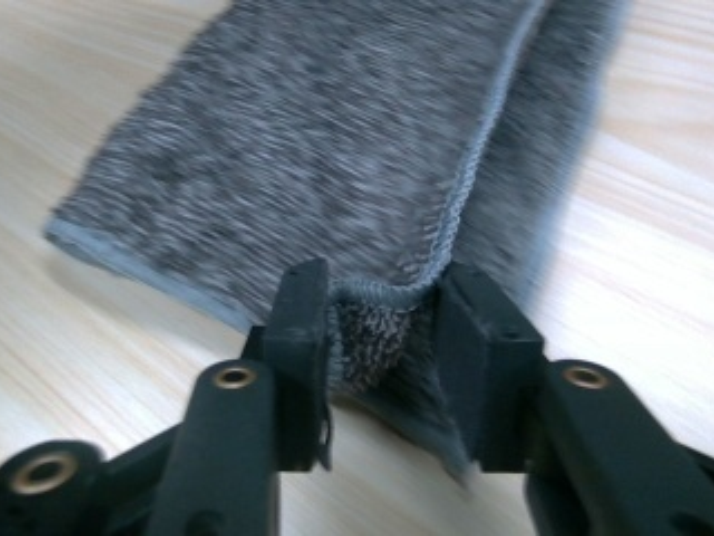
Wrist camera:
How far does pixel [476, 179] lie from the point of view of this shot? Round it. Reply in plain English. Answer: Pixel [476, 179] is at a depth of 5 inches.
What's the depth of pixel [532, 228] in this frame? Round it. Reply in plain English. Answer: Seen from the camera, pixel [532, 228] lies at a depth of 6 inches.
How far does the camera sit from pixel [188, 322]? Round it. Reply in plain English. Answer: The distance from the camera to pixel [188, 322] comes out to 5 inches.
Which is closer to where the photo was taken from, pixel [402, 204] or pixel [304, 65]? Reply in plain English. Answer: For pixel [402, 204] versus pixel [304, 65], closer to the camera is pixel [402, 204].
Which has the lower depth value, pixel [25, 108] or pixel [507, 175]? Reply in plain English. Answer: Comparing how far pixel [25, 108] and pixel [507, 175] are from the camera, the nearer is pixel [507, 175].
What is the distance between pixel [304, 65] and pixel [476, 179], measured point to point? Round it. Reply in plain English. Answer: The actual distance between pixel [304, 65] and pixel [476, 179] is close to 3 inches.
